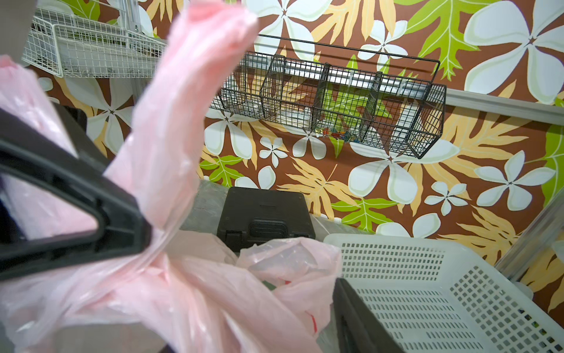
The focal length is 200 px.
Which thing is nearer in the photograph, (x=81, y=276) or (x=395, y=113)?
(x=81, y=276)

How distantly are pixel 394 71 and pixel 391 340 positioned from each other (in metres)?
0.541

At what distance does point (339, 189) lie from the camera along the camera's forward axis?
619 mm

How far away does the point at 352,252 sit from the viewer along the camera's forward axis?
1.394ft

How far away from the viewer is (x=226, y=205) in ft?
1.689

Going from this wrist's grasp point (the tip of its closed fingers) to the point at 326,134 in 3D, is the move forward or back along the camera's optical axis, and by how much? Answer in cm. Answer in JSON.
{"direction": "forward", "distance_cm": 33.5}

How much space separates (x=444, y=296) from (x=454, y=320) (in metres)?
0.052

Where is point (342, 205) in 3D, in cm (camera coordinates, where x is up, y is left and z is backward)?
(-8.8, -20.0, -63.7)

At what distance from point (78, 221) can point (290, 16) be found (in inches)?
22.41

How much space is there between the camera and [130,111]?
26.60 inches

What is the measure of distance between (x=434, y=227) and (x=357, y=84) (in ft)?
1.462

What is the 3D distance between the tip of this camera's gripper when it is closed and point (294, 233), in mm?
378

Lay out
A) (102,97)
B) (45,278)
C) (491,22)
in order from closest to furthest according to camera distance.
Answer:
(45,278) < (491,22) < (102,97)

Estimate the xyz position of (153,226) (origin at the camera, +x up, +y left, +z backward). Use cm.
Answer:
(-1.6, 4.3, -6.6)

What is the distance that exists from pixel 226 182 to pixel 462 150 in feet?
2.311

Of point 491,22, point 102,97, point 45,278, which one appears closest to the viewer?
point 45,278

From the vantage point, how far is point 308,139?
0.591 metres

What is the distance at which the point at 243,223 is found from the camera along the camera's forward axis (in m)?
0.466

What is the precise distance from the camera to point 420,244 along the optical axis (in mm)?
438

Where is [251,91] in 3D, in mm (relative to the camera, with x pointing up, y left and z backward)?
(233, 85, -580)

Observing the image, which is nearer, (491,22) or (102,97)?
(491,22)

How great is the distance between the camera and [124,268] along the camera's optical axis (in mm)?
68

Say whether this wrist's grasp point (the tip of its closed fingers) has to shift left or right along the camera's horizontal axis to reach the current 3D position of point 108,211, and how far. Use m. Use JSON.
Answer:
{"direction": "left", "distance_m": 0.056}

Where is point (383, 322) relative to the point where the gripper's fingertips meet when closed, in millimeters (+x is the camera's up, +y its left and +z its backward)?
(-210, -196, -283)

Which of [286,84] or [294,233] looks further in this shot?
[286,84]

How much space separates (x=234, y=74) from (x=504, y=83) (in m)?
0.634

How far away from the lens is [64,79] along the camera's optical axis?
49.4cm
